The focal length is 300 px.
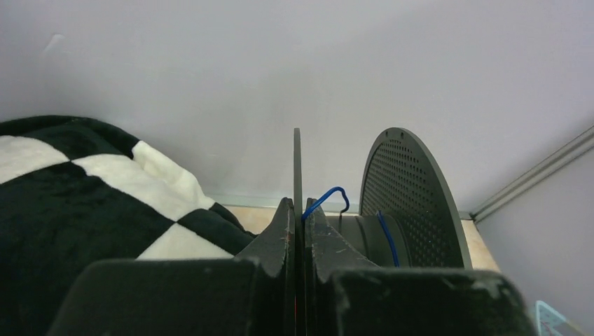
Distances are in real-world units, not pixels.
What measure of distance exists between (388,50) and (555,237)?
2.098 feet

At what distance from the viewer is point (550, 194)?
718 mm

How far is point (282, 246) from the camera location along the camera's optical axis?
88mm

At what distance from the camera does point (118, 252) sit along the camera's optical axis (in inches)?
10.28

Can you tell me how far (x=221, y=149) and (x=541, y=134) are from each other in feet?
2.15

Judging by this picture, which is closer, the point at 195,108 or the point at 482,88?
the point at 195,108

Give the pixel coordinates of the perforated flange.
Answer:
(410,190)

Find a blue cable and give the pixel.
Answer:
[389, 239]

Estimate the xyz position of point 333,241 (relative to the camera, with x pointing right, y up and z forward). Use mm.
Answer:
(9, -22, 92)

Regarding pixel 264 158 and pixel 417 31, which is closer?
pixel 417 31

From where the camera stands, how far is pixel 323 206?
668 mm

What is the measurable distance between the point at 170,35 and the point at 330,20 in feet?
0.64

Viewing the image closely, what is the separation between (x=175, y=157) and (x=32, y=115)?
19.3 centimetres

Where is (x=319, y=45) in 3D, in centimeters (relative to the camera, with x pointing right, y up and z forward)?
(2.4, 16.2, 39.9)

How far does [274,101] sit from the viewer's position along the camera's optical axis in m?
0.46

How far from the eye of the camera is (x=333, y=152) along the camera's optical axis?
572mm

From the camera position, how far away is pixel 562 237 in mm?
687

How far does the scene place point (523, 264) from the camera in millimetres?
755

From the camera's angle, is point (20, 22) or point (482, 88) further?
point (482, 88)
